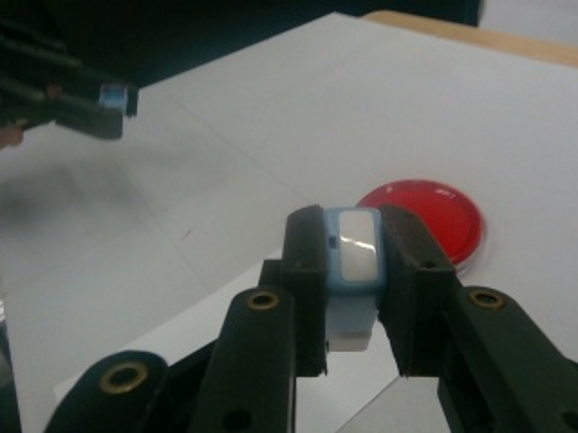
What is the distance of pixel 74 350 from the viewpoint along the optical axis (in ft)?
0.749

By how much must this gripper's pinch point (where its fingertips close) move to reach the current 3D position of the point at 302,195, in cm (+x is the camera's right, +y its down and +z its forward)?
(-0.6, -2.4, 18.0)

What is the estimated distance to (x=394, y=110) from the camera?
1.168 feet

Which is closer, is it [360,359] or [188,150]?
[360,359]

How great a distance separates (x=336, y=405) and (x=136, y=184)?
250 millimetres

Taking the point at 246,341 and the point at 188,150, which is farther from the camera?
the point at 188,150

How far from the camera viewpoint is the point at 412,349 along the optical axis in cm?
7.6

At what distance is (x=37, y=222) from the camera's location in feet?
1.070

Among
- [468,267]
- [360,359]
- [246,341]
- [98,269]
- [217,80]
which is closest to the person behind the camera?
[246,341]

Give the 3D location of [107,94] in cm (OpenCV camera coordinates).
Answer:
(-12.4, -8.3, 27.6)

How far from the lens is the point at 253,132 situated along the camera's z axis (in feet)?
1.219

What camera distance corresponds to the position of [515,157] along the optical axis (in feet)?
0.908

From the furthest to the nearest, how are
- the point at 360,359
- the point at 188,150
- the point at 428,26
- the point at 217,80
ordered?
the point at 428,26, the point at 217,80, the point at 188,150, the point at 360,359

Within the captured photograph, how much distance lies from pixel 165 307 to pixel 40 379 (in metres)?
0.072

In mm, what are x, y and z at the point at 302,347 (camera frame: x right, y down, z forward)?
(3, 26, 78)

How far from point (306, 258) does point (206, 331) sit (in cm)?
16.0

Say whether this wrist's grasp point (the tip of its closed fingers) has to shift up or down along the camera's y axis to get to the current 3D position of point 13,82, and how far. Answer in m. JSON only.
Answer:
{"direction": "up", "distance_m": 0.090}

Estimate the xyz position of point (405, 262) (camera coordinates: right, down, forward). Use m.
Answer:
(0.023, 0.009, 0.076)

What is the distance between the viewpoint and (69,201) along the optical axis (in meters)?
0.340

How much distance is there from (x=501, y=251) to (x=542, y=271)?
0.023 meters

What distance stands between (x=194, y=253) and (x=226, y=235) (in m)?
0.025

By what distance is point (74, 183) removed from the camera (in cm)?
36.0

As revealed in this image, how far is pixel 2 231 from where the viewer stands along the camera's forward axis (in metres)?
0.324

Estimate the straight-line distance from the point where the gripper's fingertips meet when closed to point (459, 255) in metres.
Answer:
0.121

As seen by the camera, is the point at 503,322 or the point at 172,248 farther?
the point at 172,248

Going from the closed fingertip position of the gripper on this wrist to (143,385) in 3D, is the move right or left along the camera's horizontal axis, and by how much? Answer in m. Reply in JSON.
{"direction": "left", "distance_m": 0.037}

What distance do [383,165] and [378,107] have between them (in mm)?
93
